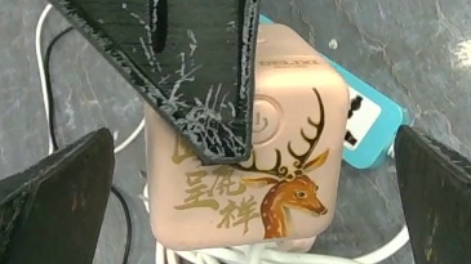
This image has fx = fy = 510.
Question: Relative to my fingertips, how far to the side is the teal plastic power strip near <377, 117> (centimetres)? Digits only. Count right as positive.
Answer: +8

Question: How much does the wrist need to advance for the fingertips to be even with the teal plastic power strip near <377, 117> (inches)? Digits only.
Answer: 4

